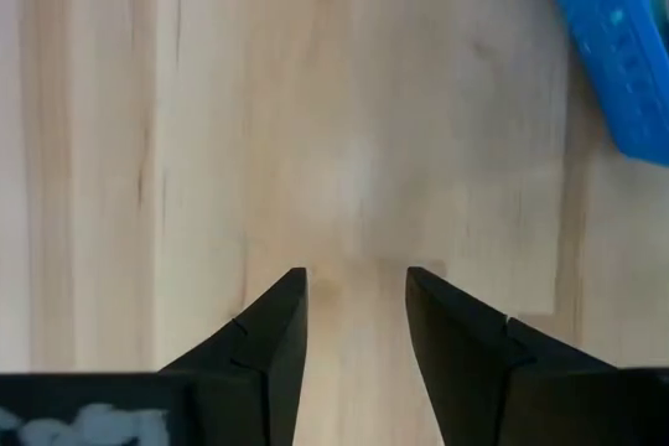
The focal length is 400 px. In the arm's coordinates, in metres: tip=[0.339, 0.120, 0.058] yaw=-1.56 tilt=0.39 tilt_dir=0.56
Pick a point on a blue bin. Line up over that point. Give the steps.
Blue bin: at (639, 86)
Where the gripper would land: (384, 260)
Error right in the image ≈ 0.080 m
Error up in the image ≈ 0.059 m
Image right, in the arm's axes = (cos(yaw), sin(yaw)) = (cos(-1.56), sin(-1.56)) = (0.011, -1.000)
Image up, in the arm's axes = (-sin(yaw), cos(yaw)) = (1.000, 0.011)
Move = error right × image right + error up × image up = 0.080 × (0.011, -1.000) + 0.059 × (1.000, 0.011) = (0.060, -0.079) m
Goal = tip + move = (0.339, 0.120) + (0.060, -0.079) = (0.399, 0.041) m
Length of the move = √(0.060² + (-0.079)²) = 0.099 m
Already lined up (within 0.02 m)? 0.099 ≥ 0.02, so no
